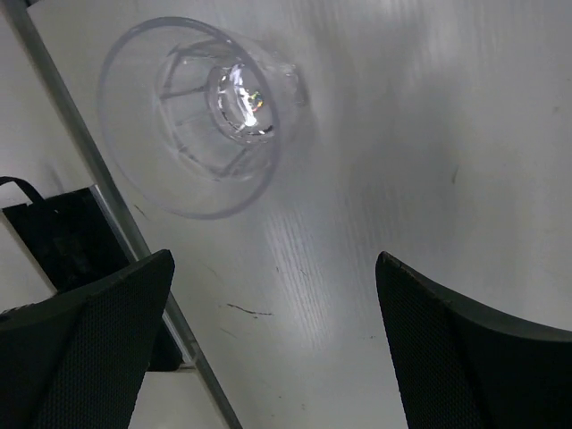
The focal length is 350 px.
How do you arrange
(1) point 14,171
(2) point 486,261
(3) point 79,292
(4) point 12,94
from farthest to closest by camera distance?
(1) point 14,171 → (4) point 12,94 → (2) point 486,261 → (3) point 79,292

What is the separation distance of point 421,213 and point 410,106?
0.068m

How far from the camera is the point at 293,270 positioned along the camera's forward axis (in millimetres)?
274

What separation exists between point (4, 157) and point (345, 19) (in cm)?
29.7

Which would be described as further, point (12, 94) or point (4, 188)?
point (4, 188)

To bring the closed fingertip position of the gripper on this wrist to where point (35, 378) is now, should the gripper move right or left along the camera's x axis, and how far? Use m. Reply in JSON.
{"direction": "left", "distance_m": 0.044}

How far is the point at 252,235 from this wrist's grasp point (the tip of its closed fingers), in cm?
12.2

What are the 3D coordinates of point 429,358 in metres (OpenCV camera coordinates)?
(0.037, 0.037, 0.091)

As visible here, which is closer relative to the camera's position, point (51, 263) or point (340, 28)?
point (340, 28)

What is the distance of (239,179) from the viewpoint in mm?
250

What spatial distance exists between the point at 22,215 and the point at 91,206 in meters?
0.081

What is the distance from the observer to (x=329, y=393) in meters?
0.325

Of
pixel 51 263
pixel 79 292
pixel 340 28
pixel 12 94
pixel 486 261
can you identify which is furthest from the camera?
pixel 51 263

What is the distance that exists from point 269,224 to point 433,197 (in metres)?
0.114

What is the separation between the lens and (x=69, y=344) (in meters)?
0.079

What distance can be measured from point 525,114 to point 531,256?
90 millimetres

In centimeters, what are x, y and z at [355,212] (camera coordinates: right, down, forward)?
(4.7, -0.4, 24.0)

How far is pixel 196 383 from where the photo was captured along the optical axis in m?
0.362

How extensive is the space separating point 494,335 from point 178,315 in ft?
1.034

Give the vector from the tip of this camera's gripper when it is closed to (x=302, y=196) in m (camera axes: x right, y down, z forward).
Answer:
(0.018, -0.032, 0.095)

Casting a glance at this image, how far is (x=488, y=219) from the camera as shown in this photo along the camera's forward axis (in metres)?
0.219

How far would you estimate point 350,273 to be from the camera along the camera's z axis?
0.262 metres

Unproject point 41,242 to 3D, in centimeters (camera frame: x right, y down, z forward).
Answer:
(-22.7, 2.3, 32.3)

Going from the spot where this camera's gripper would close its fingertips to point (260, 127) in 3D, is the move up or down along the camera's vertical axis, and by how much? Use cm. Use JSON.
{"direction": "up", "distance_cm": 7.6}

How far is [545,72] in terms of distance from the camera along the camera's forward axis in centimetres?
18.0

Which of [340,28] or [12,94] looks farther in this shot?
[12,94]

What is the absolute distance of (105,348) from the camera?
0.095 m
